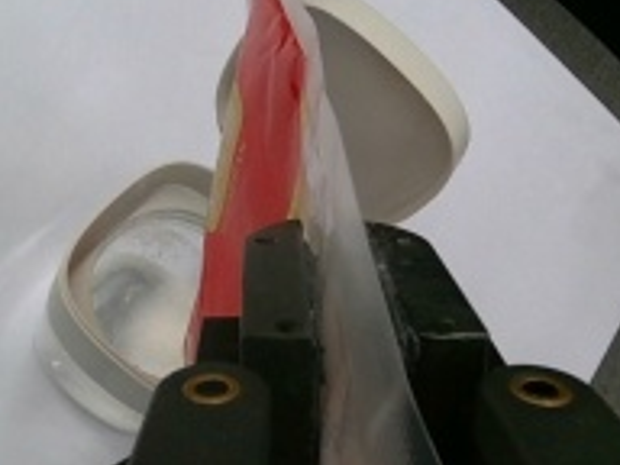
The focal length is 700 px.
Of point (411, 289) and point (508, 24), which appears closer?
point (411, 289)

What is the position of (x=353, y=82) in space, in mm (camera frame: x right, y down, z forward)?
(12, -42, 199)

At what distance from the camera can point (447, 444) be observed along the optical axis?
3.25 inches

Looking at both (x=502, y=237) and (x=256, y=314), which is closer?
(x=256, y=314)

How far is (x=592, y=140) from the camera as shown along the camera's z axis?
46.9cm

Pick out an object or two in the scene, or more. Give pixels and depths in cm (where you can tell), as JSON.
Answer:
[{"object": "red packet", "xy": [266, 127]}, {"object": "open jar", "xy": [134, 285], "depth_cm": 31.7}]

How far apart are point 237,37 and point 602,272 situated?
25.8 cm

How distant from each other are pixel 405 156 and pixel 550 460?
14.8 cm

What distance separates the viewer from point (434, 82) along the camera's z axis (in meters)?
0.19

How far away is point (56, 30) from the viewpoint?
34.5 cm

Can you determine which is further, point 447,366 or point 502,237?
point 502,237

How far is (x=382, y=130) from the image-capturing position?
0.20 meters

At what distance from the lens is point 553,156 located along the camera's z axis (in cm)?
45.1

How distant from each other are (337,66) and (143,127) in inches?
6.86

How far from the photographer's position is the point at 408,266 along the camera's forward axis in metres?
0.10

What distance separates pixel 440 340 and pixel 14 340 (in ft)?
0.83

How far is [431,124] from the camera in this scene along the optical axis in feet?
0.63

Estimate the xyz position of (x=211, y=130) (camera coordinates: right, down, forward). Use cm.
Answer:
(-5.2, -5.2, 36.3)
